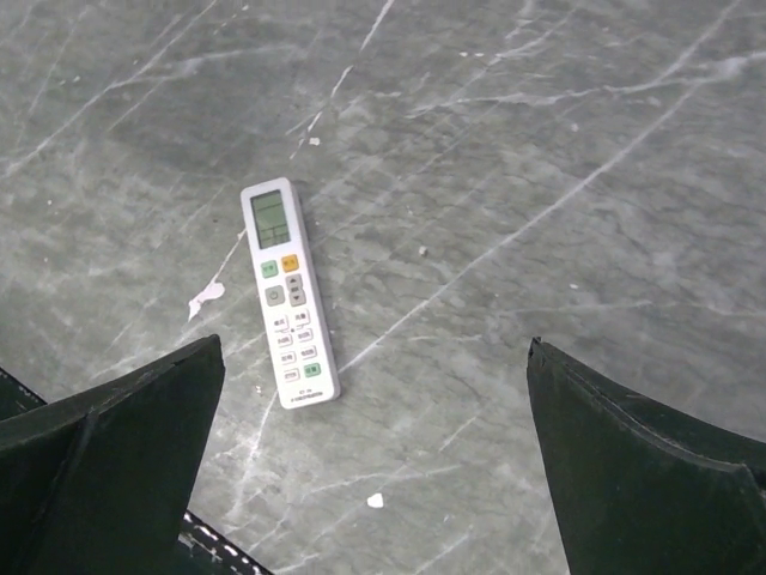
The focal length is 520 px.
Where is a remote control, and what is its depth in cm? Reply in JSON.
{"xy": [275, 227], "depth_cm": 34.2}
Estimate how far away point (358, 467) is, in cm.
32.5
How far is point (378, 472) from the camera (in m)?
0.323
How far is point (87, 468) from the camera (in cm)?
8.4
